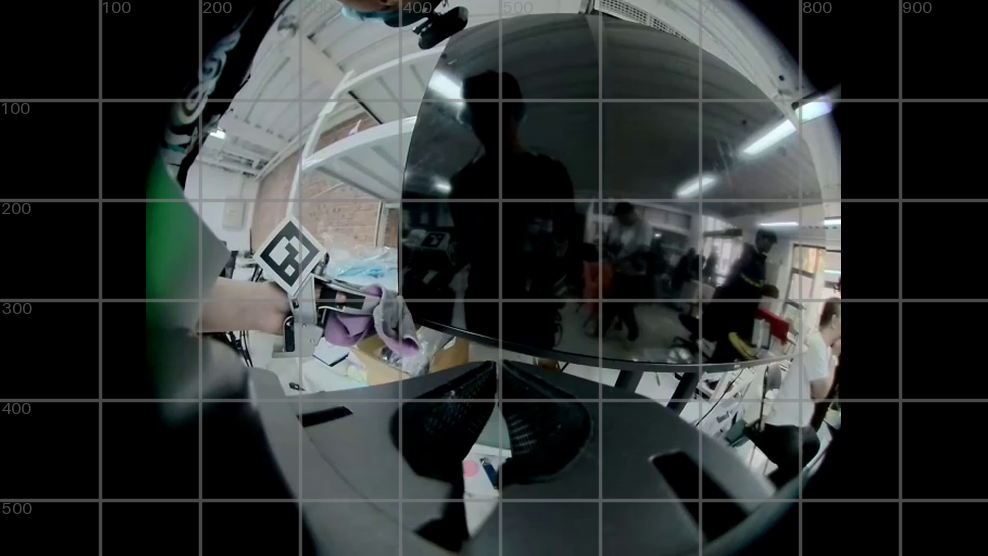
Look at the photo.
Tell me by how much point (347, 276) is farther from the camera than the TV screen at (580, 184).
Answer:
about 0.179 m
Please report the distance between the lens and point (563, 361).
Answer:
about 0.195 m
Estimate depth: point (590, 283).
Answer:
about 0.172 m
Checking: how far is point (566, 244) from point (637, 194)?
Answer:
about 0.102 m
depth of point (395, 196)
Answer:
about 0.757 m
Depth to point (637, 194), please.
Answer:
about 0.138 m
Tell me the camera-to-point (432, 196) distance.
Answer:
about 0.214 m
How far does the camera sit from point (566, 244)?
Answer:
about 0.174 m
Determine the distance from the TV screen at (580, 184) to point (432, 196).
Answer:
about 0.197 m
